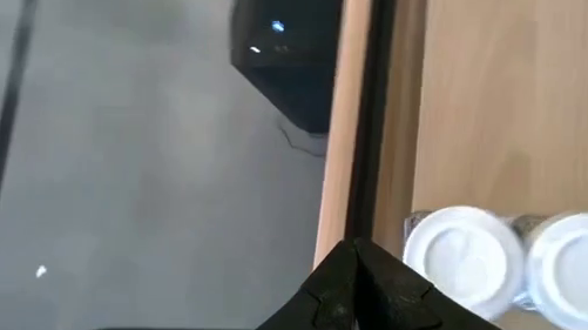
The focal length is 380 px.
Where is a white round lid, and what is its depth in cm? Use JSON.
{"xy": [464, 249], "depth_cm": 14.7}
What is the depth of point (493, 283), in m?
0.143
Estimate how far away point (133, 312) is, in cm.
125.0
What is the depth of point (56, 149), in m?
1.403
